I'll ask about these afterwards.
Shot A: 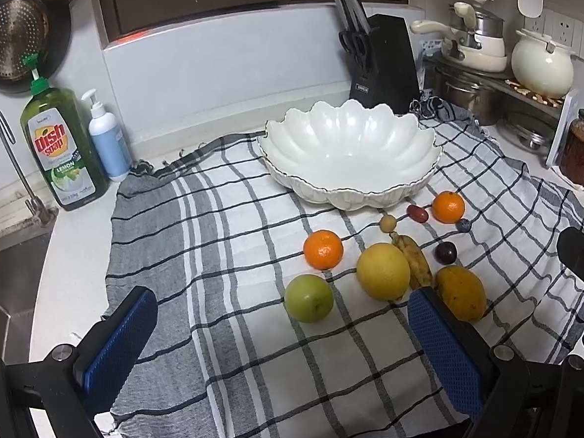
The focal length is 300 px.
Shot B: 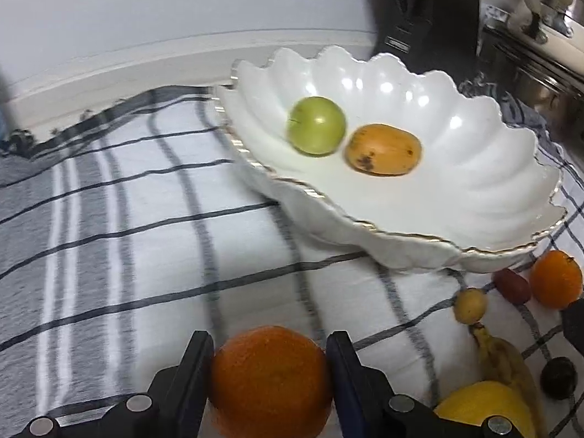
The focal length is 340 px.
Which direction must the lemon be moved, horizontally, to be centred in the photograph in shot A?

left

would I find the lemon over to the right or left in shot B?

right

